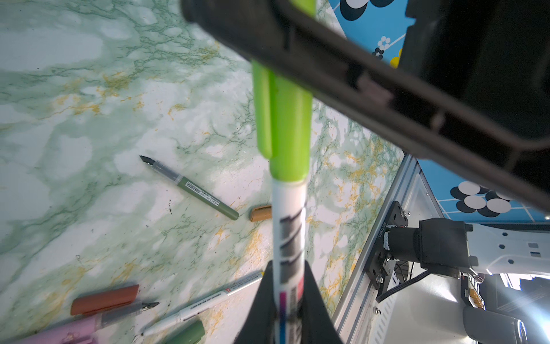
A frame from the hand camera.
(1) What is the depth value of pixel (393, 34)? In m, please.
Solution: ~0.504 m
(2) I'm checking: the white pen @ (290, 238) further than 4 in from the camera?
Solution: no
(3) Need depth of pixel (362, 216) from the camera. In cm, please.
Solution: ~40.2 cm
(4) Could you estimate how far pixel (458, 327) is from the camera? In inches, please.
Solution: ~21.3 in
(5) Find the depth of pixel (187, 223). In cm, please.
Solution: ~21.5 cm
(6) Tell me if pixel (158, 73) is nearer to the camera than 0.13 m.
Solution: no
